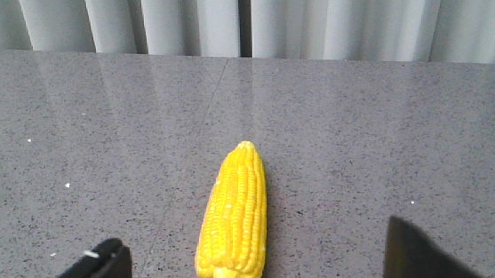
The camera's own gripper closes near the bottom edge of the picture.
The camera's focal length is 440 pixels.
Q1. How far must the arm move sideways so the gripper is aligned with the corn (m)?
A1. Estimate: 0.019 m to the left.

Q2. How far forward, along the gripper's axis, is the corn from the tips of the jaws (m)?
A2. 0.161 m forward.

